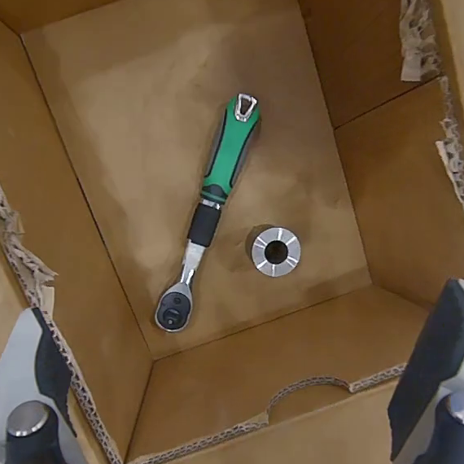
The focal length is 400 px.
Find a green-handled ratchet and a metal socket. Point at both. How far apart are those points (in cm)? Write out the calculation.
Green-handled ratchet: at (207, 213), depth: about 32.2 cm
Metal socket: at (273, 248), depth: about 31.3 cm
Offset in the image plane: about 6.1 cm
Depth offset = 32.2 - 31.3 = 0.9 cm
Distance = sqrt(offset in the image plane^2 + depth offset^2) = sqrt(6.1^2 + 0.9^2) = 6.2 cm
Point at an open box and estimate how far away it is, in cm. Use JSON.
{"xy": [155, 2], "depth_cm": 30.4}
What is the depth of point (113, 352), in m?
0.266
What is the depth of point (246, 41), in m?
0.317
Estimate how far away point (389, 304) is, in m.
0.316
